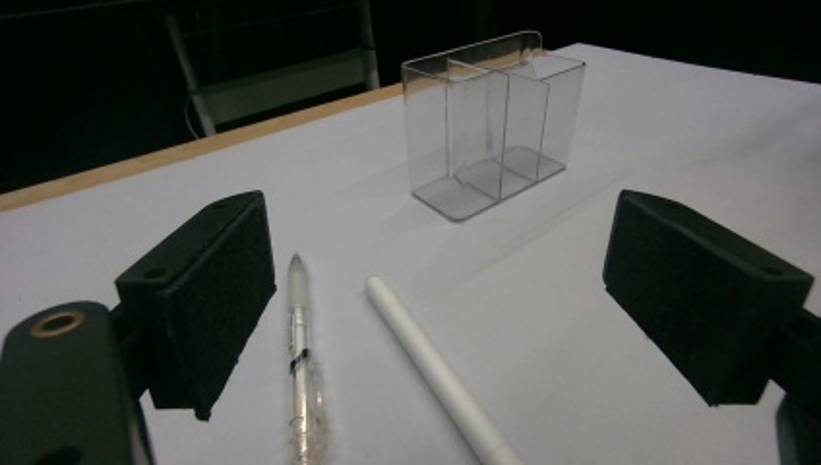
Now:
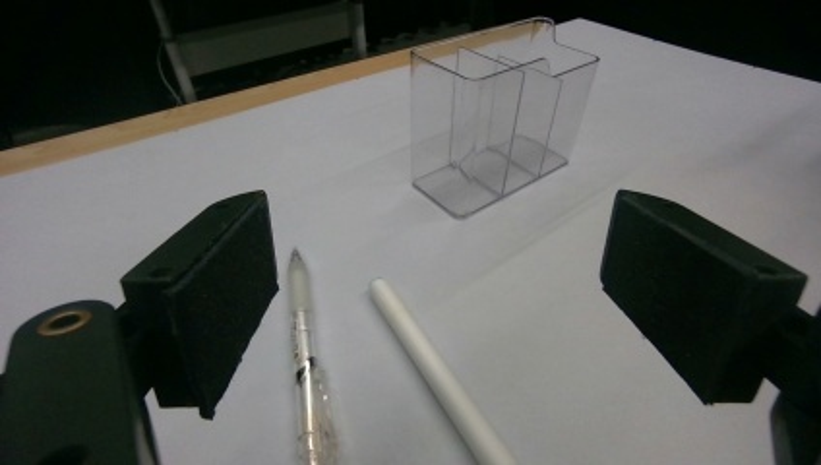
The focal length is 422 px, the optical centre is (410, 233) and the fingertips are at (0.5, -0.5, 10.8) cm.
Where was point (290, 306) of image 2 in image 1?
[287, 304]
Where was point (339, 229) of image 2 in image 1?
[340, 236]
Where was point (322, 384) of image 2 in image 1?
[316, 375]
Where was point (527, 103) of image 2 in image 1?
[515, 108]
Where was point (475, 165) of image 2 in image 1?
[471, 173]
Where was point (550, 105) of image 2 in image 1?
[540, 110]
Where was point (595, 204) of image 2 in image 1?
[593, 204]
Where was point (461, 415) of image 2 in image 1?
[454, 401]
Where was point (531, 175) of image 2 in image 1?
[528, 180]
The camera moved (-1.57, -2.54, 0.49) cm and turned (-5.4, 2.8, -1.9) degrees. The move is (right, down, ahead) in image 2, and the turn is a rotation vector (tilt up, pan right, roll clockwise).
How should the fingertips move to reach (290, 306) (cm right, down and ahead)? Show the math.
Match in image 1: (287, 304)
Lens distortion: small
Without the rotation = (287, 304) rotated by (5.4, -2.8, 1.9) degrees = (264, 260)
Shift in y = 260 − 306 = -46 px
Pixels from centre = 260 − 233 = 27 px
Depth = (focal length × move down − pixels from centre × move ahead) ÷ shift = (422 × (-2.54) − 27 × 0.49) ÷ (-46) = (-1071.88 − 13.23) ÷ (-46) = -1085.11 ÷ (-46) = 23.6 cm
Right of the camera = (x − centre x) × depth ÷ focal length = (290 − 410) × 23.6 ÷ 422 = -6.7 cm
Down from the camera = (y − centre y) × depth ÷ focal length = (306 − 233) × 23.6 ÷ 422 = 4.1 cm
Offset = (right, down, depth) − fingertips = (-6.7, 4.1, 23.6) − (0.5, -0.5, 10.8) = (-7.2, 4.6, 12.8) cm
Would closing now pinch that exact spot? no
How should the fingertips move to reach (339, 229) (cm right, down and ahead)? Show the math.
Match in image 1: (340, 236)
Lens distortion: small
Without the rotation = (340, 236) rotated by (5.4, -2.8, 1.9) degrees = (319, 193)
Shift in y = 193 − 229 = -36 px
Pixels from centre = 193 − 233 = -40 px
Depth = (focal length × move down − pixels from centre × move ahead) ÷ shift = (422 × (-2.54) − (-40) × 0.49) ÷ (-36) = (-1071.88 − (-19.6)) ÷ (-36) = -1052.28 ÷ (-36) = 29.2 cm
Right of the camera = (x − centre x) × depth ÷ focal length = (339 − 410) × 29.2 ÷ 422 = -4.9 cm
Down from the camera = (y − centre y) × depth ÷ focal length = (229 − 233) × 29.2 ÷ 422 = -0.3 cm
Offset = (right, down, depth) − fingertips = (-4.9, -0.3, 29.2) − (0.5, -0.5, 10.8) = (-5.4, 0.2, 18.4) cm
Would closing now pinch that exact spot? no
